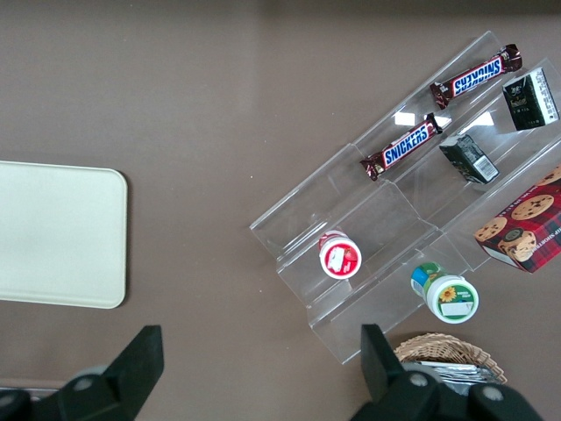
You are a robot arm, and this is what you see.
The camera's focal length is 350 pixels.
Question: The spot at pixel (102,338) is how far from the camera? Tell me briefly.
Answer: Estimated at 25.5 inches.

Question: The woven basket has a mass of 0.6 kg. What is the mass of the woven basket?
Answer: The woven basket has a mass of 0.6 kg.

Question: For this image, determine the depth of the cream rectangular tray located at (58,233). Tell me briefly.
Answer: Close to 24.6 inches.

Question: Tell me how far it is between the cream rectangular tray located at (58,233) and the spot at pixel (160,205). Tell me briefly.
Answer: Approximately 7.7 inches.

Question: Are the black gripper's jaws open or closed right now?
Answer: The gripper is open, with a wide gap between its jaws.

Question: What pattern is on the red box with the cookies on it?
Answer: A dark plaid pattern

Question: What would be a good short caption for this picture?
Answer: Snacks on a clear tiered stand

